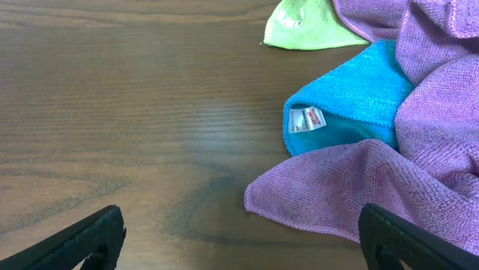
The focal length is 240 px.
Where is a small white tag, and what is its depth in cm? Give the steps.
Position in the image: (307, 118)
Edges: (290, 121), (323, 117)
Span in pixels = √((323 - 290)² + (121 - 117)²) = 33 px
Real span ≈ 2.7 cm
Distance from the camera = focal length · real span / span in pixels = 240 · 2.7 / 33 = 19.6 cm
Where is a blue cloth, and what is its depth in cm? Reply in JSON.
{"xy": [358, 94], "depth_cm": 19.9}
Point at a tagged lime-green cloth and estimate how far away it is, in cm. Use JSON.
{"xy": [304, 27], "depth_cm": 24.9}
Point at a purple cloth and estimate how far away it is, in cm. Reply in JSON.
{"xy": [311, 194], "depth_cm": 16.2}
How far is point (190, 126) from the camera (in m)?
0.210
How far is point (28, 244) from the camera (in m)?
0.163
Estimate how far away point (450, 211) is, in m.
0.117
